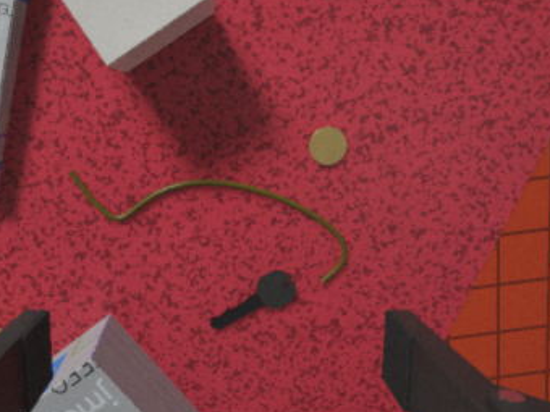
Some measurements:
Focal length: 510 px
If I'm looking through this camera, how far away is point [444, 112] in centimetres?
Roughly 28.1 centimeters.
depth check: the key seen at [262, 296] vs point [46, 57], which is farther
The key seen at [262, 296].
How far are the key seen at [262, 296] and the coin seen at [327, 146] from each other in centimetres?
Roughly 9.0 centimeters.
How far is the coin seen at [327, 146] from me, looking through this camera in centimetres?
Roughly 27.5 centimeters.
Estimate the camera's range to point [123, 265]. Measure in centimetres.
Roughly 27.5 centimeters.
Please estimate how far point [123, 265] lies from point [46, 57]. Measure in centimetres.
Roughly 11.6 centimeters.
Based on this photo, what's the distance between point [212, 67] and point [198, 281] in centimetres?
Roughly 11.7 centimeters.
